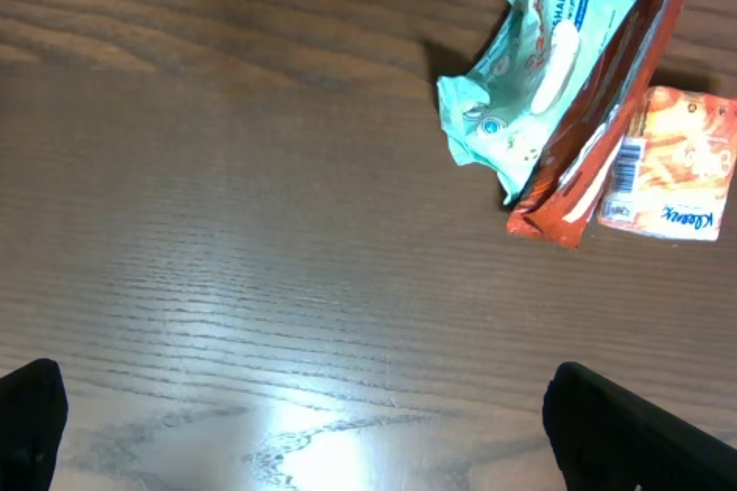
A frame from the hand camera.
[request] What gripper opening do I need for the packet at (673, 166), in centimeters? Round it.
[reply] Probably around 6 cm.
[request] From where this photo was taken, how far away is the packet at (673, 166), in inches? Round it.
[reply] Looks like 10 in.
